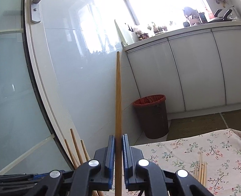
Operator: please estimate depth for the darker wooden chopstick @ [118, 103]
Use cm. Just the number.
Robot: 13.4
Operator: How far from the darker wooden chopstick @ [118, 103] is point [194, 68] in cm? Just the number.
Robot: 98.0
Operator: Find the depth of point [136, 151]. Use cm. Just the number.
Robot: 9.1
